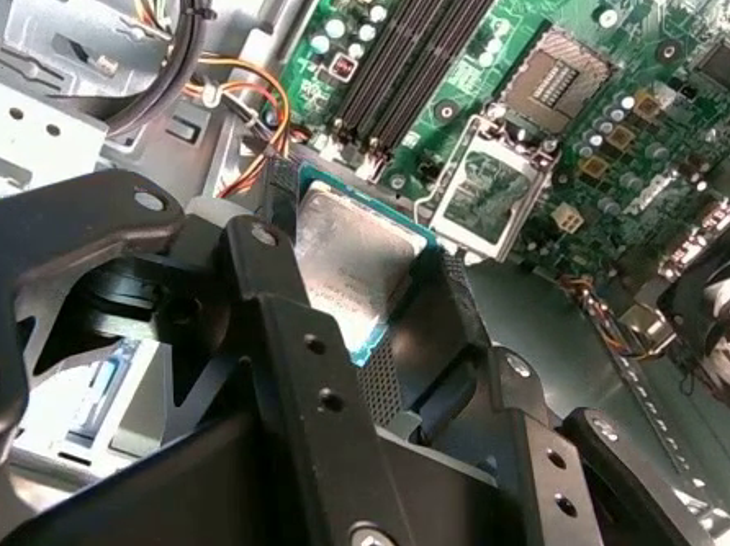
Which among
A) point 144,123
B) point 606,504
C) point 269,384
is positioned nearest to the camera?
point 269,384

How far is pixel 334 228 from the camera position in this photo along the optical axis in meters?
0.147

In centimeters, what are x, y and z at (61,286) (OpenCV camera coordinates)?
(-4.2, 0.2, 8.6)

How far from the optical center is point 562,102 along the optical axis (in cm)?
32.8

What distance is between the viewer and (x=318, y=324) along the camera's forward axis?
0.310 ft

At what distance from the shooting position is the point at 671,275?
0.373 m

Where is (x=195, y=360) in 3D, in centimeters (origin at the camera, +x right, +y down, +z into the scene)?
(-2.9, 1.5, 10.8)

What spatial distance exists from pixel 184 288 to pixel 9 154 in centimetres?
10.3

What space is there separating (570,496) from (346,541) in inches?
1.68

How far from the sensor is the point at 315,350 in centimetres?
9.1

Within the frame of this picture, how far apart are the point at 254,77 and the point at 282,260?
22.4cm

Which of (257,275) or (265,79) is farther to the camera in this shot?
(265,79)

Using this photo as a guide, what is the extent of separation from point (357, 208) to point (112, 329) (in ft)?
0.211

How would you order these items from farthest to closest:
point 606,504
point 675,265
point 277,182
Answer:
point 675,265, point 277,182, point 606,504

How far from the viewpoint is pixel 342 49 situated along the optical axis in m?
0.306

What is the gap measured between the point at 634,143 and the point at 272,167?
0.848 feet

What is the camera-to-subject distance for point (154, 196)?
0.109 meters

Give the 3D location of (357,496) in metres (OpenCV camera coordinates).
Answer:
(-0.001, 0.024, 0.069)

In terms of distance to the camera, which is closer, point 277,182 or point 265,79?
point 277,182

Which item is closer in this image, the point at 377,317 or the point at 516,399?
the point at 516,399

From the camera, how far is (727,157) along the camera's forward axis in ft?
1.155

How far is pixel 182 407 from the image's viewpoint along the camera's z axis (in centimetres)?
10.3

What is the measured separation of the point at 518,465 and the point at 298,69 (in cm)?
25.5
